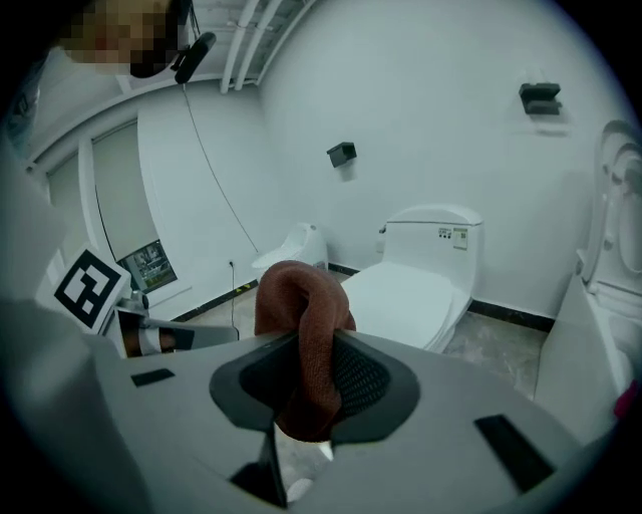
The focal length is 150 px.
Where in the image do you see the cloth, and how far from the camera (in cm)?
(302, 346), 8.8 cm

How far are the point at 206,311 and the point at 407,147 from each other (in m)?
2.354

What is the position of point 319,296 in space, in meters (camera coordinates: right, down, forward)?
(0.000, 0.029, 0.098)

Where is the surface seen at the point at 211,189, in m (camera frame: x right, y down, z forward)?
(-1.217, -0.726, 1.427)

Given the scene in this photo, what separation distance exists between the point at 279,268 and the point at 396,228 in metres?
0.630

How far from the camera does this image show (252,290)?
175.6cm

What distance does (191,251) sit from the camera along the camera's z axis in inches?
54.79

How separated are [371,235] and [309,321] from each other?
3.668 feet

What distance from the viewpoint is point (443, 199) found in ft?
2.066

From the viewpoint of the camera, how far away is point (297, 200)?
174.3 centimetres

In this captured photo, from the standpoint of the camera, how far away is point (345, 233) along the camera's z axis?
1333mm

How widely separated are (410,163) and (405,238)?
46.8 centimetres

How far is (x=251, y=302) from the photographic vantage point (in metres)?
1.501

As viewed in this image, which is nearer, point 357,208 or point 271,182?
point 357,208

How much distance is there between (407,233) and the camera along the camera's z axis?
56.8 cm

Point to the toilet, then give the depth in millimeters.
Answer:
(416, 286), 415 millimeters

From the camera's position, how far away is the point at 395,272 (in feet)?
1.690

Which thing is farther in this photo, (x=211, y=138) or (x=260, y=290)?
(x=211, y=138)

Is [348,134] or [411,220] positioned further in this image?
[348,134]
